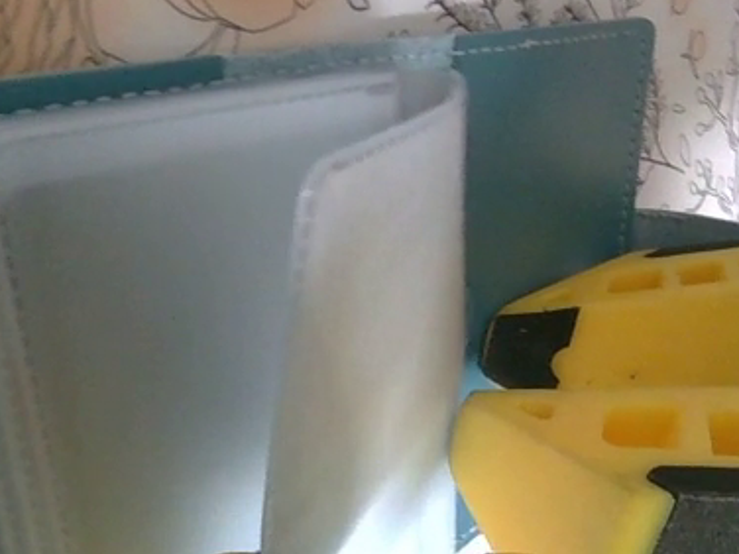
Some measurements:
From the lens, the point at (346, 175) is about 3.3 inches away.
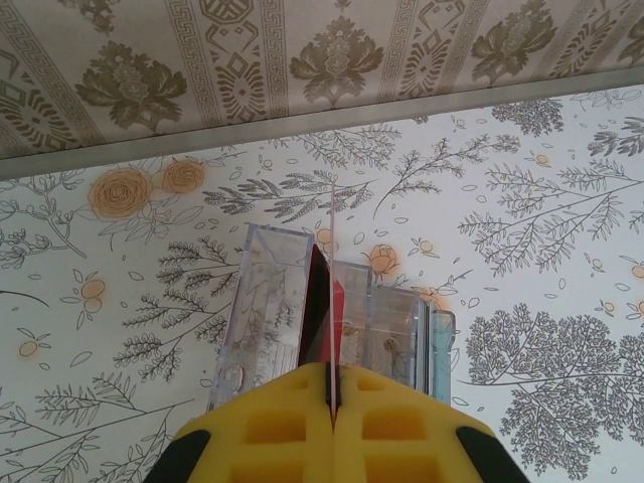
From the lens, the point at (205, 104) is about 11.2 inches away.
